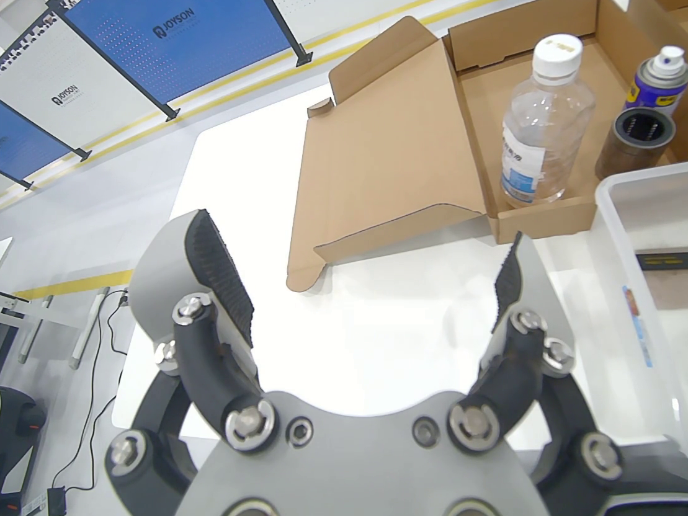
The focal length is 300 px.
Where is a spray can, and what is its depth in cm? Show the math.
Location: (661, 84)
Opposite edges: (652, 107), (673, 46)
Apparent size = √((673 − 652)² + (107 − 46)²) = 65 px
Real size ≈ 5.3 cm
Depth = focal length × real size / apparent size = 300 × 5.3 / 65 = 24.5 cm
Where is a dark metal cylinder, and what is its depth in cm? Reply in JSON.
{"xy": [631, 146], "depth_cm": 25.9}
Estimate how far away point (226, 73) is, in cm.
251.1
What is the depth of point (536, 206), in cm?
27.5
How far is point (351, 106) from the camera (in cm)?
50.0
